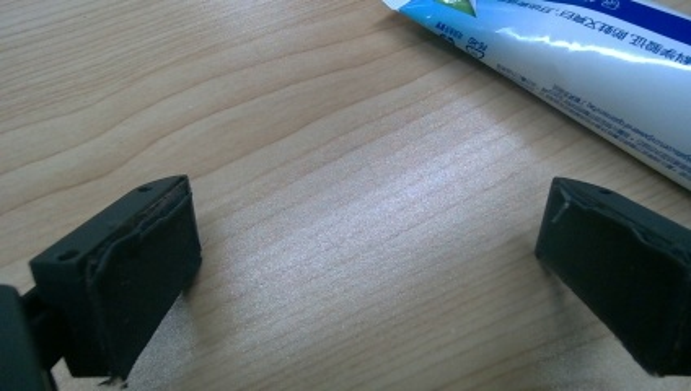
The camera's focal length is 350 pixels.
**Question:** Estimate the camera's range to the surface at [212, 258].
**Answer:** Approx. 9.8 cm

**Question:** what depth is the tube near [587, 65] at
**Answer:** Approx. 10.0 cm

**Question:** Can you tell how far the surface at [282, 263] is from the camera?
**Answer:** Approx. 9.8 cm

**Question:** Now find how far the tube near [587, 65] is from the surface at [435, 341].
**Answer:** Approx. 8.8 cm

